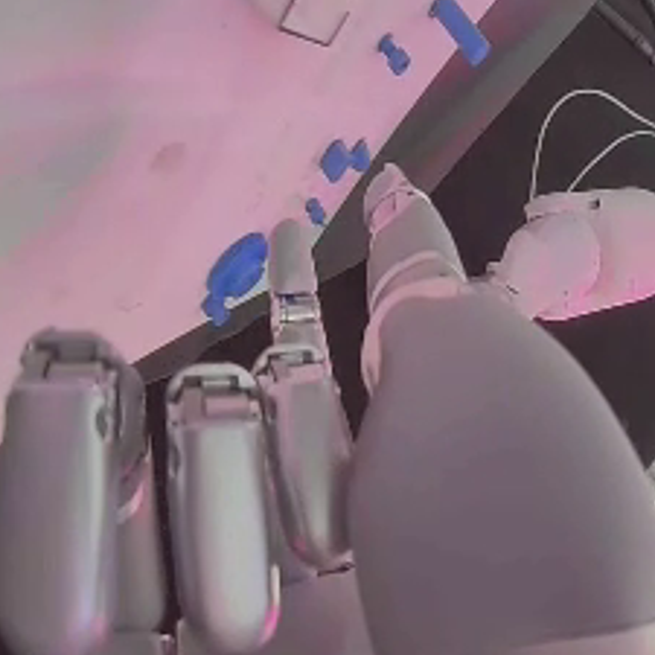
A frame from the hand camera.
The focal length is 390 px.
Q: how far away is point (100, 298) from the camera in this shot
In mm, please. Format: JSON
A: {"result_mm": 219}
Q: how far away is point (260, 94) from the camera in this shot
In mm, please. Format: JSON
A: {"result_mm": 195}
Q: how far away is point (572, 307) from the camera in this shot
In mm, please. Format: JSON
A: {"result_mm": 365}
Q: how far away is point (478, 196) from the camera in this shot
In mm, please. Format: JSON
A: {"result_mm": 672}
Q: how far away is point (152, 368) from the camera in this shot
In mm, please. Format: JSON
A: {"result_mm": 370}
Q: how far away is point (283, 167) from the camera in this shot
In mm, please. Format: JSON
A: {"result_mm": 271}
